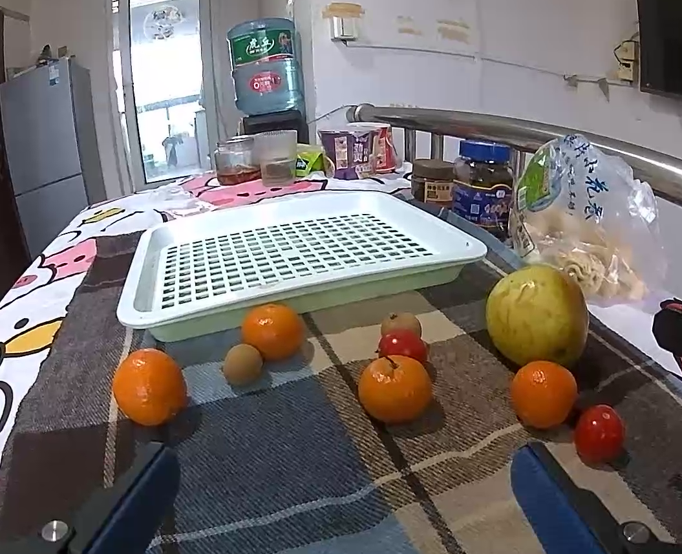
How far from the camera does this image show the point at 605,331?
10.95 inches

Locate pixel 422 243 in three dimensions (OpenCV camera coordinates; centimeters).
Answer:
(8.7, -3.7, 41.9)

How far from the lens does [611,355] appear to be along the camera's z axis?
0.246m

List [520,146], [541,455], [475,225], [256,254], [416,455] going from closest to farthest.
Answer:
[541,455]
[416,455]
[256,254]
[475,225]
[520,146]

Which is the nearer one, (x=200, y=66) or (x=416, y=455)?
(x=416, y=455)

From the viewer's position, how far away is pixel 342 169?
78.0 centimetres

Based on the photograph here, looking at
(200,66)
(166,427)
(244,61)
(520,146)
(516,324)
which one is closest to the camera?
(166,427)

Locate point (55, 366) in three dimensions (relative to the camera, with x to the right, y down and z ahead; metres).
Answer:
(-0.230, 0.063, 0.254)

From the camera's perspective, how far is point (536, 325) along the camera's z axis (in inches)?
8.33

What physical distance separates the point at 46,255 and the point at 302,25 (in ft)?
3.915

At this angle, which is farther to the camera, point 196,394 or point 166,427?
point 196,394

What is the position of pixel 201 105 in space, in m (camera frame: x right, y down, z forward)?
(-1.073, -1.364, 2.771)

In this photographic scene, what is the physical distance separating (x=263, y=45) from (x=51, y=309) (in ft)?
4.094

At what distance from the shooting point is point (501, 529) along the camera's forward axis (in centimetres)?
13.6

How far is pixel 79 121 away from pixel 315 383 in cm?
252.1

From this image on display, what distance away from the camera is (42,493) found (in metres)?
0.148

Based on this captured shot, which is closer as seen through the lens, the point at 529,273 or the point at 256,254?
the point at 529,273

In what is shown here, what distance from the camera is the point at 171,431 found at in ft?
0.653

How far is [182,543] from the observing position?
13.5 cm

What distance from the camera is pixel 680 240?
108.7 cm

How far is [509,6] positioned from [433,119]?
3.386 ft

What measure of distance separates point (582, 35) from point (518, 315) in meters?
1.808

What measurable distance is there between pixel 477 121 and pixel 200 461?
2.497 feet
